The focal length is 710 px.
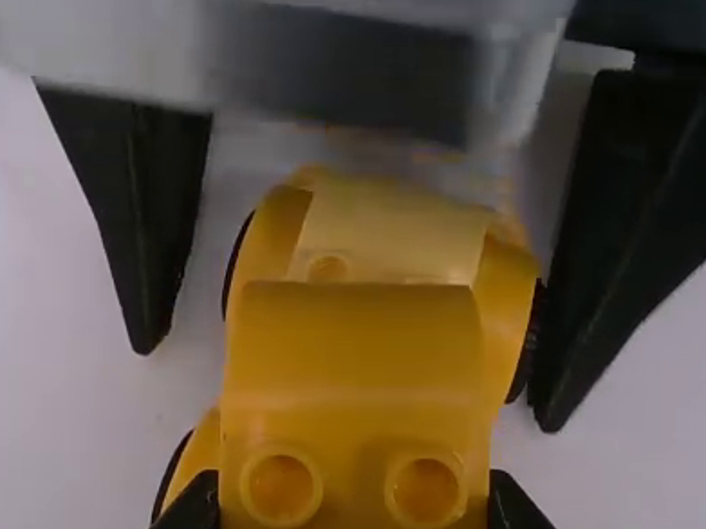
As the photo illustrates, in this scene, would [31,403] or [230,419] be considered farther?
[31,403]

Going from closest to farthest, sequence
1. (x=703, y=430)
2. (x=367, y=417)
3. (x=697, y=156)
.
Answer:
(x=367, y=417)
(x=697, y=156)
(x=703, y=430)

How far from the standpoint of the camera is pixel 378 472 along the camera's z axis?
0.270ft

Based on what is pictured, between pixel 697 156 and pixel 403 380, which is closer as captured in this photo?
pixel 403 380

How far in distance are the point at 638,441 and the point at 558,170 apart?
0.063m

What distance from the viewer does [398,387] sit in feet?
0.278

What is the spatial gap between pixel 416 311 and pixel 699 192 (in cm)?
5.1

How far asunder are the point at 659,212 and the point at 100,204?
0.315 ft

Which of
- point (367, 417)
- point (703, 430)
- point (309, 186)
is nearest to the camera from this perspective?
point (367, 417)

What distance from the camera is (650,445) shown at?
154mm

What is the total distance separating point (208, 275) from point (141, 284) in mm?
29

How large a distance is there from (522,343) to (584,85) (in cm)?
6.6

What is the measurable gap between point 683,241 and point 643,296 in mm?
13

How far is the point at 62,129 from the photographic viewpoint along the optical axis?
0.389 ft

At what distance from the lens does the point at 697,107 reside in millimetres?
103

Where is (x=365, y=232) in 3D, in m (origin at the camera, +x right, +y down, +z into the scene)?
(0.002, -0.006, 0.127)

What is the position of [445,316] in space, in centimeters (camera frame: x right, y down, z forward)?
(1.2, 0.7, 9.2)

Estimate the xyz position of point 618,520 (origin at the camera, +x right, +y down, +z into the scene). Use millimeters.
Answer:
(57, 55, 152)

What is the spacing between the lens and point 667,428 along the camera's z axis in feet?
0.506

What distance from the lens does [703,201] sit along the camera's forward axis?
110 mm

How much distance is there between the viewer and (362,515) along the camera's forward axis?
0.267 feet

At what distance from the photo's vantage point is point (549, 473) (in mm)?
154

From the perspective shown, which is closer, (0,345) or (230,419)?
(230,419)
